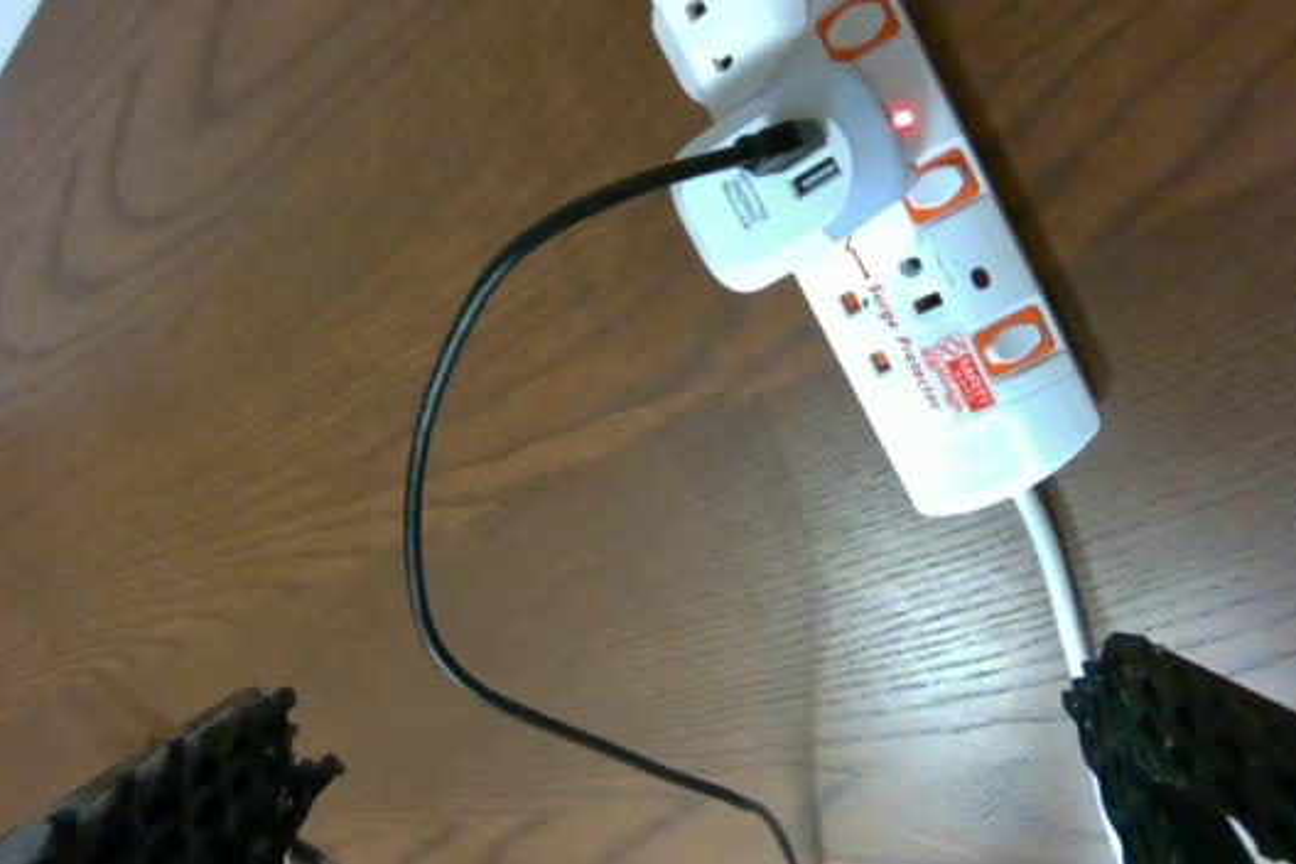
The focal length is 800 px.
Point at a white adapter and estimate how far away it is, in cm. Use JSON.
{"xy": [767, 219], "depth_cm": 23.7}
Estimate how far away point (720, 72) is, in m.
0.254
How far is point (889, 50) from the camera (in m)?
0.239
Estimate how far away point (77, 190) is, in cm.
45.9
